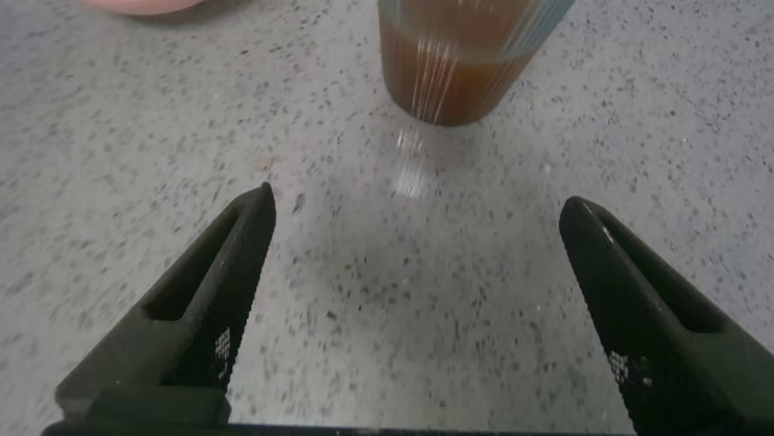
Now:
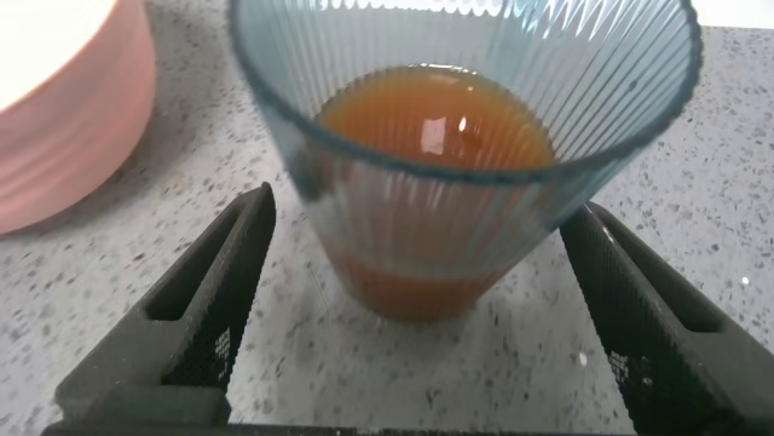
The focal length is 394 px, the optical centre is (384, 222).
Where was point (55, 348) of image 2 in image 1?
[192, 101]
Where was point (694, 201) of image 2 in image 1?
[670, 77]
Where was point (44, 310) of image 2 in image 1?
[182, 77]
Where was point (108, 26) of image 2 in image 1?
out of view
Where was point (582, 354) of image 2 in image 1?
[547, 163]
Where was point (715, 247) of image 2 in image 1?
[672, 112]
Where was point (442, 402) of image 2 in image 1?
[444, 174]
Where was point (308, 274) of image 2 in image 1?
[365, 81]
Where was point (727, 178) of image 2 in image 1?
[705, 63]
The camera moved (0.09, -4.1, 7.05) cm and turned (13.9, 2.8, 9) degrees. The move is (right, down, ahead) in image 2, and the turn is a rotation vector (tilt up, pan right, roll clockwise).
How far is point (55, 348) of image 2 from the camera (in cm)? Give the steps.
In image 1: (192, 101)
Lens distortion: small
With the camera's turn undone = (192, 101) rotated by (-13.9, -2.8, -9) degrees = (166, 230)
Parallax in y = 230 - 348 = -118 px
Pixels from centre = 230 - 222 = 8 px
Depth = (focal length * move down - pixels from centre * move ahead) / parallax = (394 * (-4.1) - 8 * 7.05) / (-118) = (-1615.4 - 56.4) / (-118) = -1671.8 / (-118) = 14.2 cm
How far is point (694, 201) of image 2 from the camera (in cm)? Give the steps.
In image 1: (670, 77)
Lens distortion: small
With the camera's turn undone = (670, 77) rotated by (-13.9, -2.8, -9) degrees = (608, 144)
Parallax in x = 608 - 694 = -86 px
Pixels from centre = 608 - 384 = 224 px
Depth = (focal length * move right - pixels from centre * move ahead) / parallax = (394 * 0.09 - 224 * 7.05) / (-86) = (35.46 - 1579.2) / (-86) = -1543.74 / (-86) = 18.0 cm
